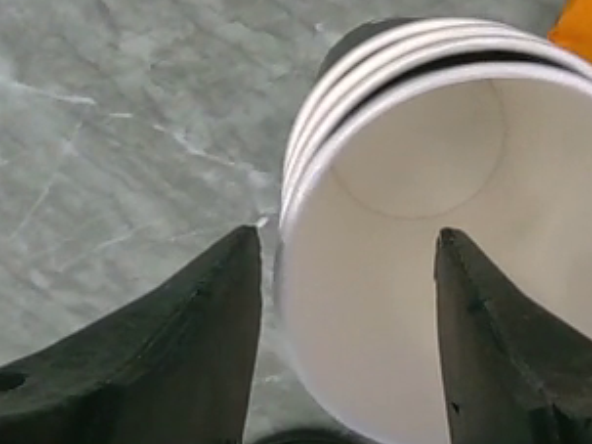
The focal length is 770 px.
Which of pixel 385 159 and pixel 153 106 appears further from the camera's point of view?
pixel 153 106

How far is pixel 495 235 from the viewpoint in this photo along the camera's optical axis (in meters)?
0.233

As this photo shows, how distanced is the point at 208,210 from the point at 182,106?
4.5cm

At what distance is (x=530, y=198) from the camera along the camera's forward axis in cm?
22.1

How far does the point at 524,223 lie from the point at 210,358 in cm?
14.0

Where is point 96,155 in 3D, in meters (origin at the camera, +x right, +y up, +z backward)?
(-0.080, 0.027, -0.318)

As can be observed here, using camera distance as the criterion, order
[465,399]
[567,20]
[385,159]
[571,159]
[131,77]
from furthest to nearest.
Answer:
[131,77]
[567,20]
[385,159]
[571,159]
[465,399]

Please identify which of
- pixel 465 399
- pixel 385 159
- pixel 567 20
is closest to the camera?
pixel 465 399

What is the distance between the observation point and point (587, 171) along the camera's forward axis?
186mm

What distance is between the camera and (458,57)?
155 millimetres

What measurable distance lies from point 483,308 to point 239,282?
0.141 ft

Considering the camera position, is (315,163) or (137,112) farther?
(137,112)

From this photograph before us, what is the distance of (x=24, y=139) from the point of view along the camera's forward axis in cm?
31.5

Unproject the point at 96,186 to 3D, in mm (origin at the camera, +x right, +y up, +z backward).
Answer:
(-81, 15, -323)

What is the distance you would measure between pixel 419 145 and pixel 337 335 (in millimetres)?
92

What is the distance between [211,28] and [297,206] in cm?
16.5

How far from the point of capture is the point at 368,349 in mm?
179

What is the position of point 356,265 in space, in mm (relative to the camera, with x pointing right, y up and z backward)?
(16, -11, -201)

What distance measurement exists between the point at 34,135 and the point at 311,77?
0.370 ft

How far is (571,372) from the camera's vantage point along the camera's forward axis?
0.260 ft

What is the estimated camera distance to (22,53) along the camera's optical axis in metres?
0.302

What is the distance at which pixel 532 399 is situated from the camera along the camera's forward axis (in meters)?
0.071
